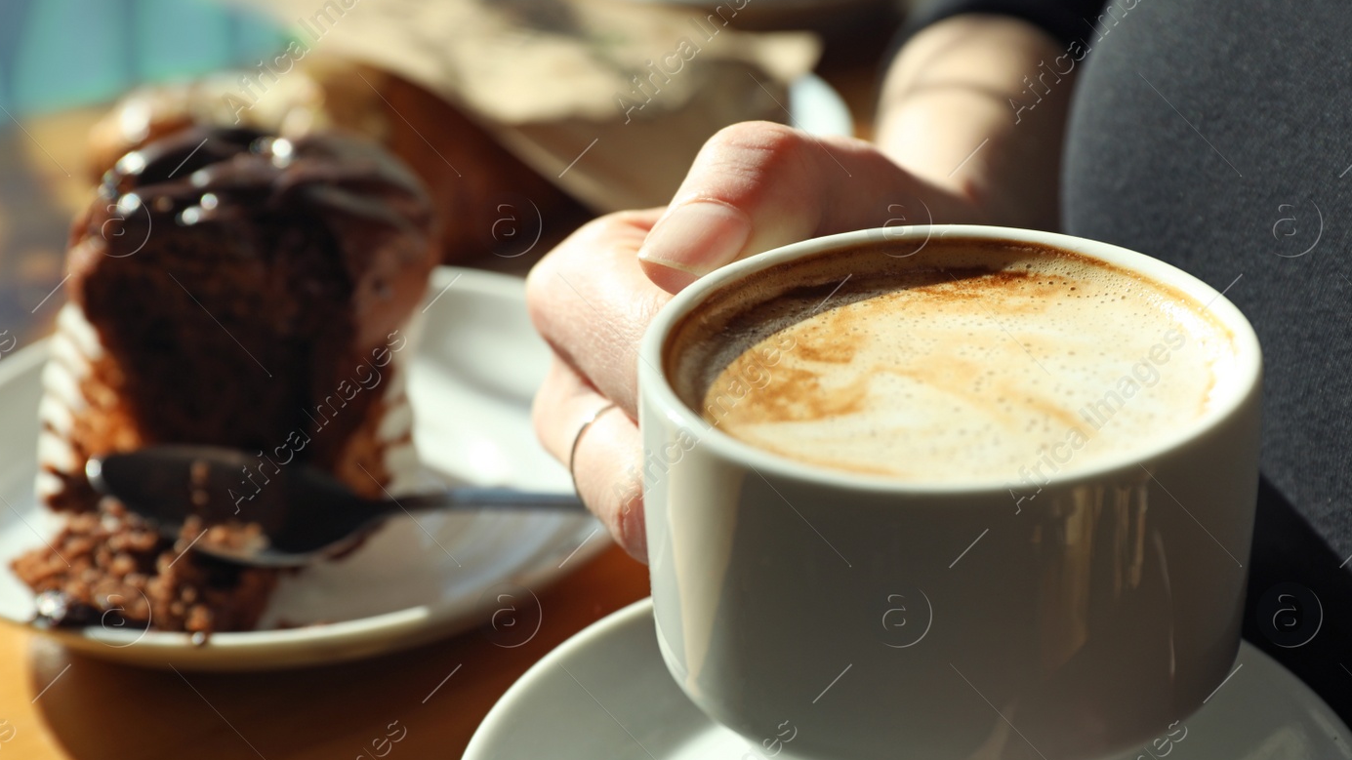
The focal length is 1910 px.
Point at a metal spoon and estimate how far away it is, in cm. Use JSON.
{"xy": [273, 502], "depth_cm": 39.8}
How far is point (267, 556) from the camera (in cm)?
39.1
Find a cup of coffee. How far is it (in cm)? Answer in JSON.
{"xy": [948, 507], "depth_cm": 25.1}
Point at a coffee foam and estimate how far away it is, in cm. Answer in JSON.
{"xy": [953, 362], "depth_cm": 29.2}
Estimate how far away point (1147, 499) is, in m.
0.256
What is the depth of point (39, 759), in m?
0.349
